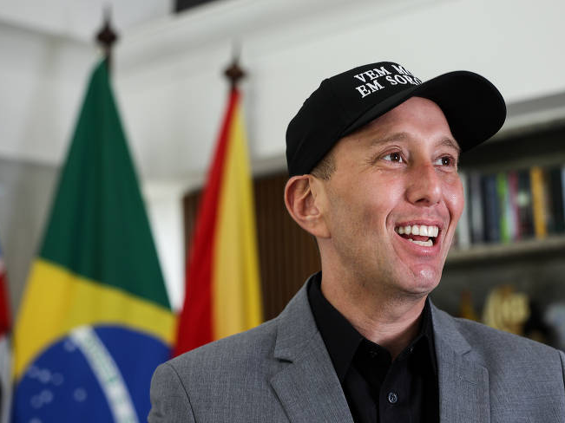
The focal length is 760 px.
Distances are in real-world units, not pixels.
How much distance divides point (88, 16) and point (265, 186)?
1132 millimetres

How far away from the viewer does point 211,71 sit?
138 inches

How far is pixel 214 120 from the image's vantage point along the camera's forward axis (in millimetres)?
3496

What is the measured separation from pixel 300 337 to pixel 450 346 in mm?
253

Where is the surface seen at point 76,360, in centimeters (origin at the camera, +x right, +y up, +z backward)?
(-80, -58, -295)

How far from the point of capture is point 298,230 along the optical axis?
11.2ft

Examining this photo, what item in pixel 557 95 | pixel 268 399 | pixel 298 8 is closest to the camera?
pixel 268 399

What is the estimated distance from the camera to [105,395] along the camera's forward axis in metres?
2.95

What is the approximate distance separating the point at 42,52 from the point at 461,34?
185 centimetres

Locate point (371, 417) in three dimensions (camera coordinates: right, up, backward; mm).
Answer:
(140, -326, -1198)

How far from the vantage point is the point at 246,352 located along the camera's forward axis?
1275 millimetres

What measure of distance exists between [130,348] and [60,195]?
2.19 ft

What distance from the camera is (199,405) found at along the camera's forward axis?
1199mm

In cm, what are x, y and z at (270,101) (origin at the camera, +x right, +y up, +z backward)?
(-5, 48, -332)

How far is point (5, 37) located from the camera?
3.26 meters

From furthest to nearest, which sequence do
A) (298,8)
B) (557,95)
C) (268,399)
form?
(298,8), (557,95), (268,399)

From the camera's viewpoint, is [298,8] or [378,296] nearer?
[378,296]

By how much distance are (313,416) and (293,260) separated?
2.23 meters

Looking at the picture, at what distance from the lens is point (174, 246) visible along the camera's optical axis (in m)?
4.00

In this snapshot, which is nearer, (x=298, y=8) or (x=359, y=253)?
(x=359, y=253)

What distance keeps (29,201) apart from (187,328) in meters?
1.01

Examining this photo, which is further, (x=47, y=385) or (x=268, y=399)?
(x=47, y=385)

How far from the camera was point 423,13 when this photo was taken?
114 inches
